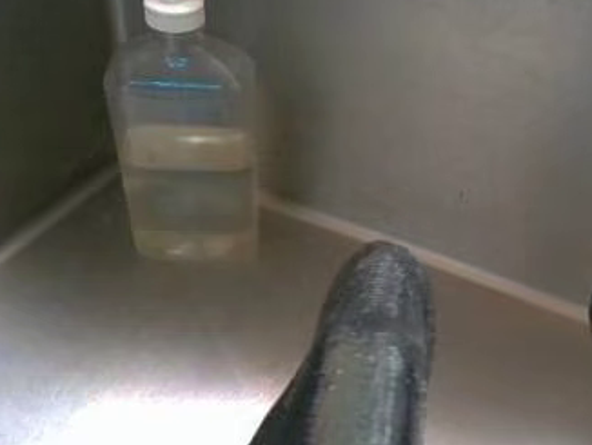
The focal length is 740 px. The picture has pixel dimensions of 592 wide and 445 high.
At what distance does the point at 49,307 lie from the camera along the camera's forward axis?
452 millimetres

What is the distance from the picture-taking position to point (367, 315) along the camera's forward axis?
74 millimetres

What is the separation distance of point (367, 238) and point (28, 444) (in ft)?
0.774

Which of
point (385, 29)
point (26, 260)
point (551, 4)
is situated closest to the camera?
point (551, 4)

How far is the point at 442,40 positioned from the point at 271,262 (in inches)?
7.13

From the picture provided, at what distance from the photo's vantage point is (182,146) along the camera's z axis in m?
0.439

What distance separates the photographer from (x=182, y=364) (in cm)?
42.1

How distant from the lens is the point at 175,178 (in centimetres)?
45.3

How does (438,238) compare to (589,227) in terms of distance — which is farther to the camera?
(438,238)

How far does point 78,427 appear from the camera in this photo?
15.31 inches

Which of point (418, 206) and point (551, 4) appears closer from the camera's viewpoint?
point (551, 4)

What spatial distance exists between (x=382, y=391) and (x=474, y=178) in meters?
0.380

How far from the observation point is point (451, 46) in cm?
39.0

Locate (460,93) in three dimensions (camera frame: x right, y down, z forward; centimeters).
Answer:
(9.3, -7.3, 40.3)

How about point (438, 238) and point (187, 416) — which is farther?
point (438, 238)

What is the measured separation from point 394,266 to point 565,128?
1.065 feet

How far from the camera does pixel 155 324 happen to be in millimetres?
445

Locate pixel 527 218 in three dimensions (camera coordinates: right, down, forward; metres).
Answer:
(0.140, -0.003, 0.423)

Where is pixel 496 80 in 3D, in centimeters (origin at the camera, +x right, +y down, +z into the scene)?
(11.0, -7.7, 38.7)

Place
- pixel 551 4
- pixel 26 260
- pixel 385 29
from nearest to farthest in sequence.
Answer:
pixel 551 4 < pixel 385 29 < pixel 26 260

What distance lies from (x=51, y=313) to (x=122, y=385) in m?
0.071

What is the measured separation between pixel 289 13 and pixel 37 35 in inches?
5.62

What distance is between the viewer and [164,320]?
44.7cm
